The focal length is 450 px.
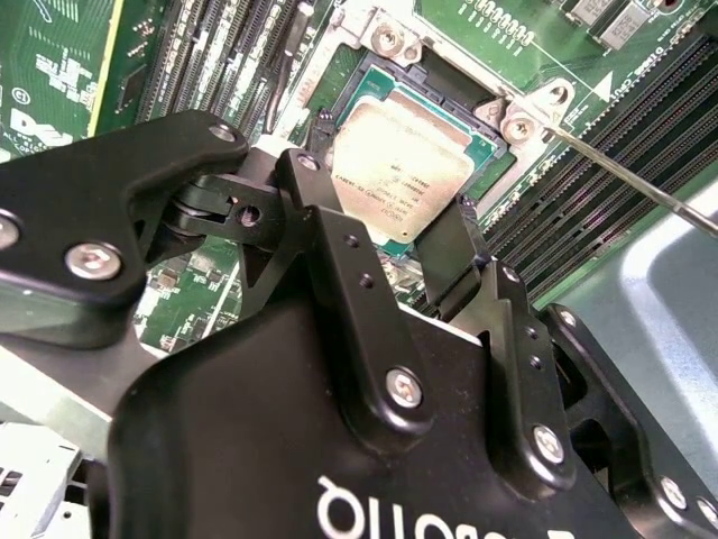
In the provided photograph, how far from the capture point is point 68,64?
0.427 feet

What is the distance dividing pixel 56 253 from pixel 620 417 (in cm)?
11.2

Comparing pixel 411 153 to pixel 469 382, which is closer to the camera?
pixel 469 382

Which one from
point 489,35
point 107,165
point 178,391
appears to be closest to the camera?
point 178,391

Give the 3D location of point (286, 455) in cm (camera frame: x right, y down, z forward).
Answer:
(-0.9, 2.4, 5.8)

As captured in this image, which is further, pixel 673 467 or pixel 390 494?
pixel 673 467

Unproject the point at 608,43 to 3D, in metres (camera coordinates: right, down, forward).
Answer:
(0.066, -0.059, 0.115)

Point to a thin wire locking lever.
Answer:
[624, 173]

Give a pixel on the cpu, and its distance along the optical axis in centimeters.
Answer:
[405, 168], 13.8 centimeters

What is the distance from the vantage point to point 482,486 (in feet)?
0.224

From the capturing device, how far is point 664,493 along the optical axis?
8.2 cm

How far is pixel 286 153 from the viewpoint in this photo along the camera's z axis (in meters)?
0.116

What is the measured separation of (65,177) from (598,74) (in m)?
0.133

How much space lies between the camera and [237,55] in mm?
124

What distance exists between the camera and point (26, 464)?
21.2 centimetres

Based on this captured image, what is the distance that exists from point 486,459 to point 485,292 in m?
0.053

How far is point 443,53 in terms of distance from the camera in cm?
11.9

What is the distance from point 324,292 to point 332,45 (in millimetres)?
77

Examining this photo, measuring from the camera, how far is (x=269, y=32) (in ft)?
0.393
